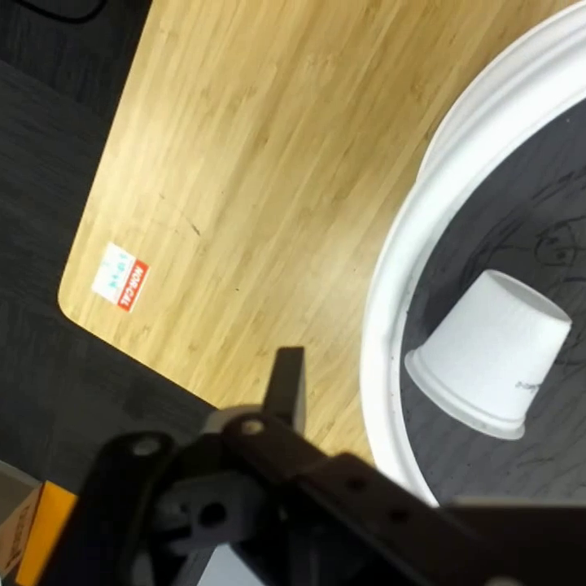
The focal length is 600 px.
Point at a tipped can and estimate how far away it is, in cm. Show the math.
Pixel: (495, 354)
Endpoints: (440, 324), (544, 380)
Span in the image = √((544 - 440)² + (380 - 324)²) = 118 px
Real span ≈ 3.9 cm
Depth = focal length × real span / span in the image = 600 × 3.9 / 118 = 19.8 cm
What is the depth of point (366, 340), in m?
0.24
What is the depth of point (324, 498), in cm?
8.8
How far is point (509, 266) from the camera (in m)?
0.22
